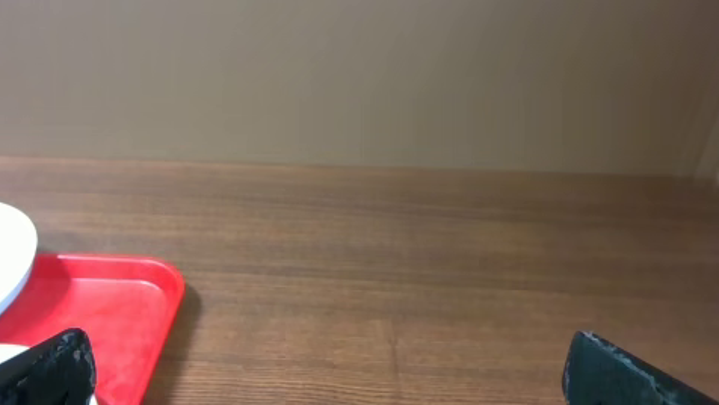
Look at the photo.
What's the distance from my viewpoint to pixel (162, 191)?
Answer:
53.7 cm
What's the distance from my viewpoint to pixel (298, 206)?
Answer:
53.2 cm
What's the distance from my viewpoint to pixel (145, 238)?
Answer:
45.6 cm
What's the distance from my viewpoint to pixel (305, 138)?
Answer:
61.4 cm
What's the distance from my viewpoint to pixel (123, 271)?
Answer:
39.0 cm
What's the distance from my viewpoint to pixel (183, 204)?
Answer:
51.6 cm
